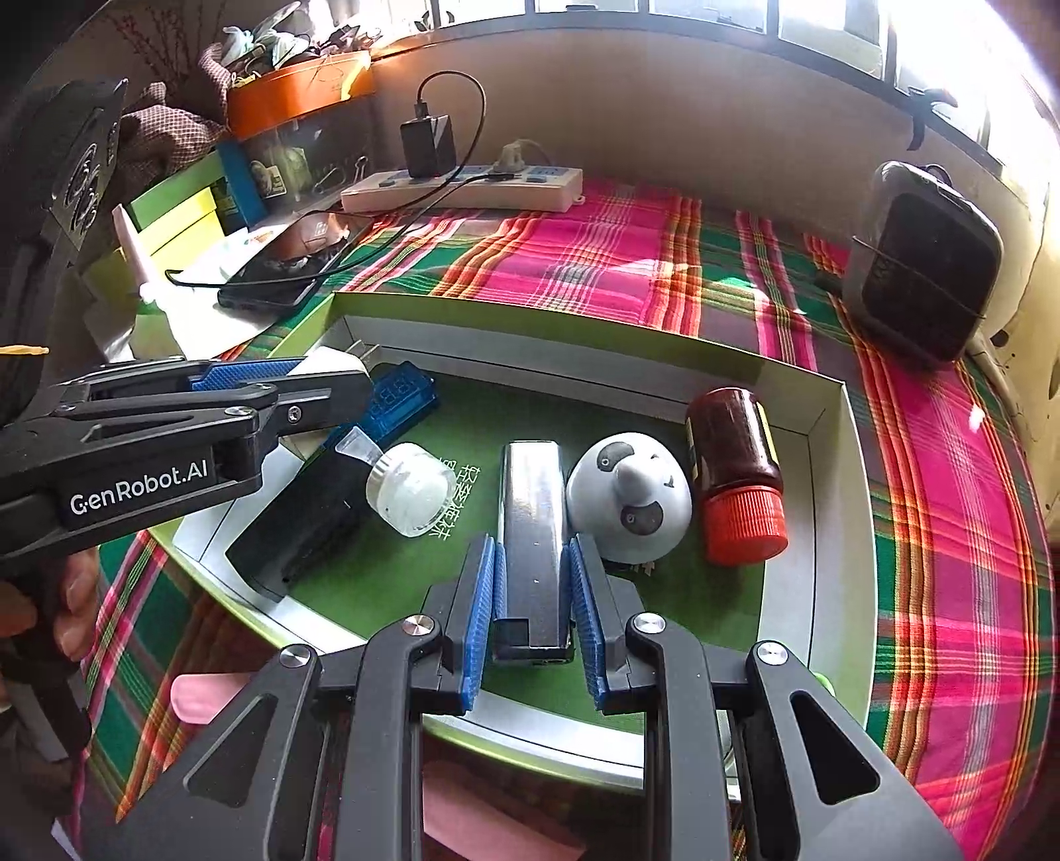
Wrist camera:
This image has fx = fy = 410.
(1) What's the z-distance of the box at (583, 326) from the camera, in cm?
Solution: It's 15.4 cm away.
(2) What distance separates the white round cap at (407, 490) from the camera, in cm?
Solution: Roughly 12.0 cm.
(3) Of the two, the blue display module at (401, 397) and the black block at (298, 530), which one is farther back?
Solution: The blue display module is the more distant one.
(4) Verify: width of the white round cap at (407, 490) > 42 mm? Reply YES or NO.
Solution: NO
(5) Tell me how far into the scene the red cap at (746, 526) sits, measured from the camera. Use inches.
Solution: Around 4.0 in.
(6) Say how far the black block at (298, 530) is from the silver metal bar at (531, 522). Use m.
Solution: Approximately 0.075 m.
